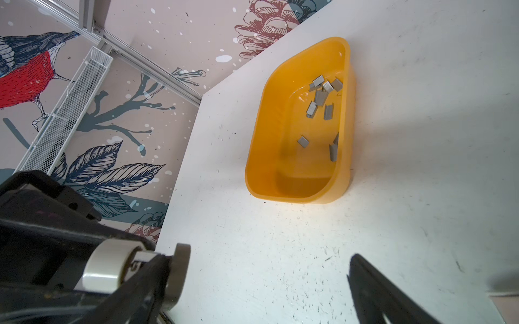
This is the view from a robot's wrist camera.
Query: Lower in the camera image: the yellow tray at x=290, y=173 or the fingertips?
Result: The fingertips.
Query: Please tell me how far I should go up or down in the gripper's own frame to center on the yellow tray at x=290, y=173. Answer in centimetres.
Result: Down 8.0 cm.
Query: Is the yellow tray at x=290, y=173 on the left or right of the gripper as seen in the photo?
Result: Right.
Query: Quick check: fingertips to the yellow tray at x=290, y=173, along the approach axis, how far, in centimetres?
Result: Approx. 21.6 cm.
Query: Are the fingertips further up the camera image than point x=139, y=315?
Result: Yes.
